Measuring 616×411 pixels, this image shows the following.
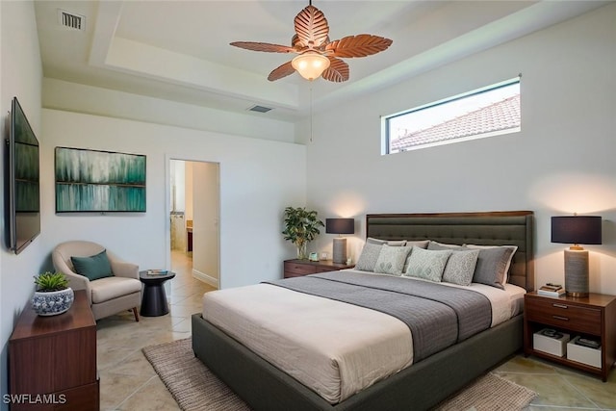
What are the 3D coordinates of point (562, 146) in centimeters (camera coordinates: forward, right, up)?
(329, 247, 57)

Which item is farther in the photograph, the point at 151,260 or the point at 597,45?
the point at 151,260

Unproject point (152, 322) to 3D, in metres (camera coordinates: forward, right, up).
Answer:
(4.16, -1.91, -1.44)

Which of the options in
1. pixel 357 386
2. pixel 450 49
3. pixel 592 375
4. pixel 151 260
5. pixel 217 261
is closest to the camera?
pixel 357 386

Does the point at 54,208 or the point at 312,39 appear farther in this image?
the point at 54,208

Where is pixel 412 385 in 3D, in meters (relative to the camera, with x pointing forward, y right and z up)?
(2.05, 0.63, -1.09)

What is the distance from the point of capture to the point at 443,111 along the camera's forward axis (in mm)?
4414

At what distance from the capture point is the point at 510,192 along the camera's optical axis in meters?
3.65

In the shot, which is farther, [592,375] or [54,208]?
[54,208]

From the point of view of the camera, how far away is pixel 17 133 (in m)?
2.07

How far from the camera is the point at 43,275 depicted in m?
2.59

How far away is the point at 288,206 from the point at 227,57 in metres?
2.74

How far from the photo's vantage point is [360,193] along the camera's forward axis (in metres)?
5.38

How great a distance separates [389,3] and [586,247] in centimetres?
301

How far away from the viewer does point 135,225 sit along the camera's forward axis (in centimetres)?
479

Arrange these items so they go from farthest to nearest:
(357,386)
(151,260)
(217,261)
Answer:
1. (217,261)
2. (151,260)
3. (357,386)

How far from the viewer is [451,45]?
3686mm

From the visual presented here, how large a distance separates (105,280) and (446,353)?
3.81m

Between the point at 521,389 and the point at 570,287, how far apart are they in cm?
105

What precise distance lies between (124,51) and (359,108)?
3.32 m

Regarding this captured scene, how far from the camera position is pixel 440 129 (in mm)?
4438

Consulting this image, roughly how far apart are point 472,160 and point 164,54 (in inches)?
160

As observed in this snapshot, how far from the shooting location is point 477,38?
3.57m
